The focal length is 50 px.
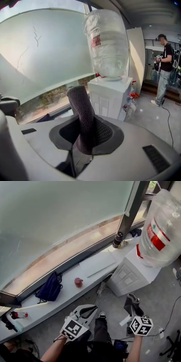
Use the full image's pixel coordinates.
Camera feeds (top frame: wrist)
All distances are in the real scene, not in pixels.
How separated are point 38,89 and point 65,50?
618 mm

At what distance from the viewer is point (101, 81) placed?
1.211 ft

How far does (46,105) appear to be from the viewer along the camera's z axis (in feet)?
2.242

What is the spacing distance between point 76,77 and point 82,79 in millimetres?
165

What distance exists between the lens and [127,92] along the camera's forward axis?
304 millimetres

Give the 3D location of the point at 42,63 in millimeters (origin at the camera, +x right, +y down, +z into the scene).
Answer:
(-568, -330, 460)

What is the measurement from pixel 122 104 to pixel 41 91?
2.810 ft

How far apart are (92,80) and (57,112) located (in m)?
0.707

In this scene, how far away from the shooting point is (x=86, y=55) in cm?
79.3

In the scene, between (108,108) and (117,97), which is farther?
(108,108)

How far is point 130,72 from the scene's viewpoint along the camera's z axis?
1263 millimetres

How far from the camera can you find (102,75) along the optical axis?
0.375 m

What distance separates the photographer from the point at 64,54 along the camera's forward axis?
0.591 m

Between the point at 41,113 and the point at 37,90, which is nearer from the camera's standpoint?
the point at 37,90

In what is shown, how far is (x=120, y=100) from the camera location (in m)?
0.267

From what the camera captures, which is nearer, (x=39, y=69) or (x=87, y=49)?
(x=39, y=69)

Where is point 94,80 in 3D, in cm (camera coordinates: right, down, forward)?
(2.9, -7.6, 41.3)
